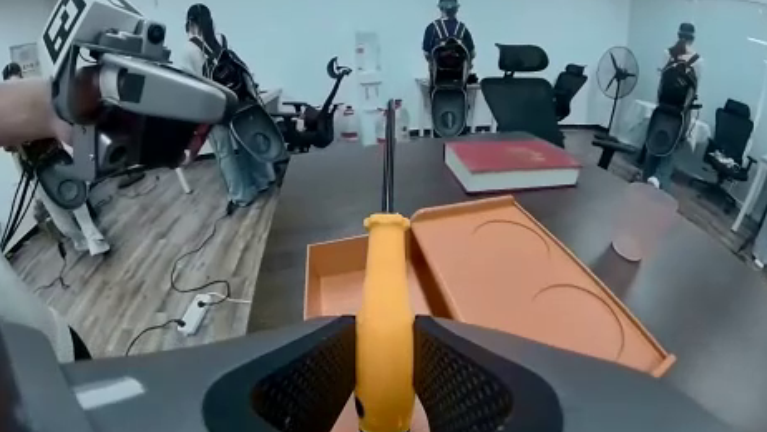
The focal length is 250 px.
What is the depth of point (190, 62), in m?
1.23
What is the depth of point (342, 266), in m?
0.29
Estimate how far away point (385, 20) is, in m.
2.43
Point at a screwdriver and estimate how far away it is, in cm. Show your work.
Pixel: (382, 311)
Opposite edges: (362, 291), (409, 291)
Span in pixels = 409 − 362 = 47 px
True span ≈ 2.1 cm
Distance = focal length × true span / span in pixels = 250 × 2.1 / 47 = 11.2 cm
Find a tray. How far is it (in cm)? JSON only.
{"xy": [349, 278], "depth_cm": 28.9}
